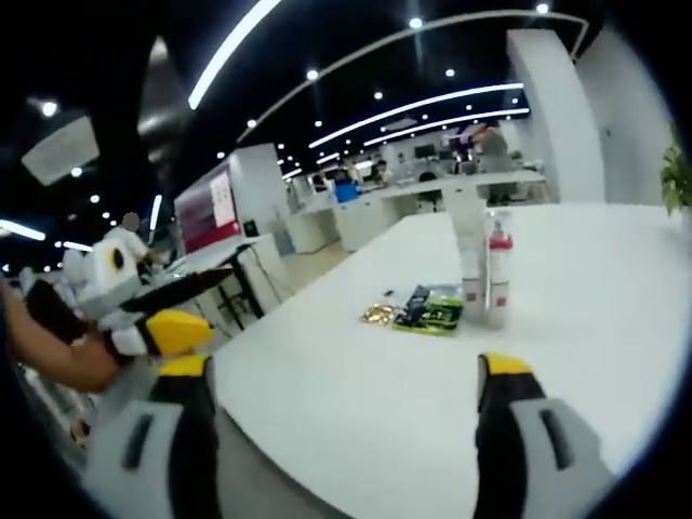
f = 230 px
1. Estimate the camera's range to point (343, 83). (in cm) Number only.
311.4
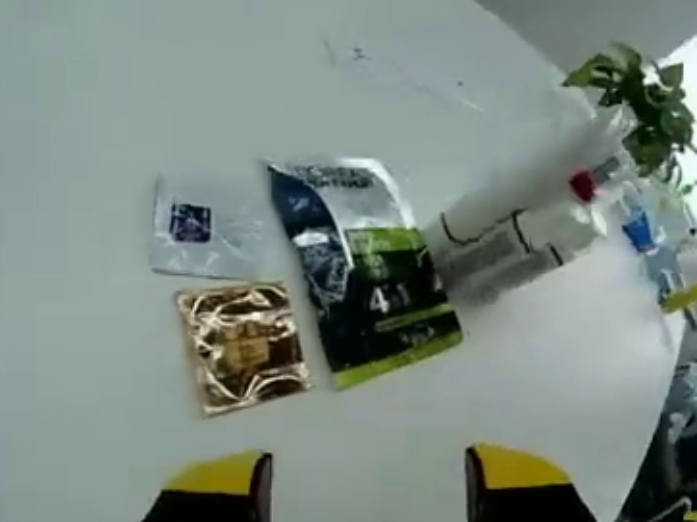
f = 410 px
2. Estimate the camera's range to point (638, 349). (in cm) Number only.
55.2
